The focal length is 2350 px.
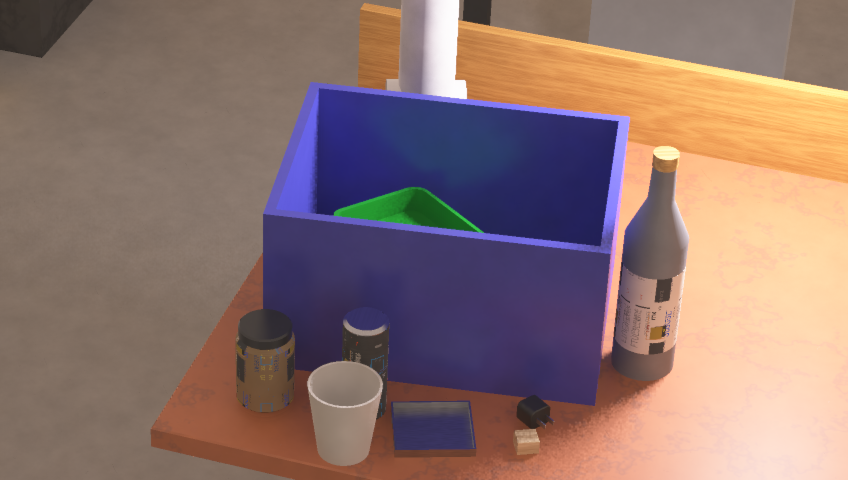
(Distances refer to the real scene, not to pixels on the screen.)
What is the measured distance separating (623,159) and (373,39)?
1.968 ft

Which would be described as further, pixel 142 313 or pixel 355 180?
pixel 142 313

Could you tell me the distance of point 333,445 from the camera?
8.720ft

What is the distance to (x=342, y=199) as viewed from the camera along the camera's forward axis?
302.2 cm

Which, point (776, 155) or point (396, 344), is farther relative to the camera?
point (776, 155)

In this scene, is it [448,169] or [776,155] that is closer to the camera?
[448,169]

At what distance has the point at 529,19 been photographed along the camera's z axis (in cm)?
511.4

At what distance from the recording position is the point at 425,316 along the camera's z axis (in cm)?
274.8

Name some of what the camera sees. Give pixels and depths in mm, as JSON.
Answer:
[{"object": "jar", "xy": [265, 361], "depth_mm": 2700}, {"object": "tray", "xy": [432, 429], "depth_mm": 2733}]

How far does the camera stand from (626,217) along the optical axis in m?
3.12

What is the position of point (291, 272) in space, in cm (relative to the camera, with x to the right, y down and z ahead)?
(-15.4, 3.8, 274.0)

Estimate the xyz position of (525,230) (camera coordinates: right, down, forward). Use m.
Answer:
(0.130, -0.012, 3.008)

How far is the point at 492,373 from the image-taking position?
9.123ft

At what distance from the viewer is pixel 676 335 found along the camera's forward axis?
2.82 meters

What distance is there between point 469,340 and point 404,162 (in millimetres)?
316

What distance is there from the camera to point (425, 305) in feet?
8.99

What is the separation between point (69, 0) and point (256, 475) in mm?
1520

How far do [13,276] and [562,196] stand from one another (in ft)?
5.21
